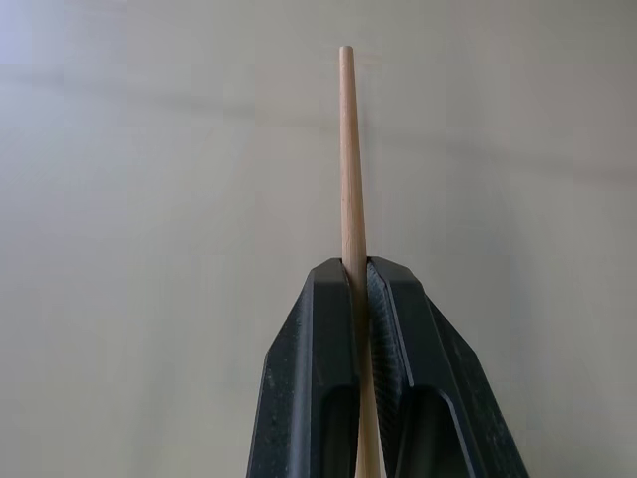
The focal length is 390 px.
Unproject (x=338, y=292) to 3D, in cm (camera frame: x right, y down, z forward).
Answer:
(0.4, 1.0, 7.3)

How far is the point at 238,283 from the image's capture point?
141mm

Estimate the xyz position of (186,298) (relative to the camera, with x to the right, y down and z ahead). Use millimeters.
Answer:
(-47, 21, 138)

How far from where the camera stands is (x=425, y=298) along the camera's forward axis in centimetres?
7.2

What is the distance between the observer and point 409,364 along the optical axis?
0.200 feet

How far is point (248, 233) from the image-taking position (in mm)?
150

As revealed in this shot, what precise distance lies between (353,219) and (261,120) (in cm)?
9.2

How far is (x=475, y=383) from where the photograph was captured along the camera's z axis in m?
0.06

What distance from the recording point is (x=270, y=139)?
16.9cm

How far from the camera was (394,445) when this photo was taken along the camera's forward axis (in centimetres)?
6.5

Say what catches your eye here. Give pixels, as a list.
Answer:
- wooden chopstick (349, 158)

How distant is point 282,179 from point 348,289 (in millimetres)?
94

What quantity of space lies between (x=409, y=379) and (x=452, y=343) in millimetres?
12

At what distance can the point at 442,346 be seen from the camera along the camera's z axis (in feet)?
0.21

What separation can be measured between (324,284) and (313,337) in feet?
0.04
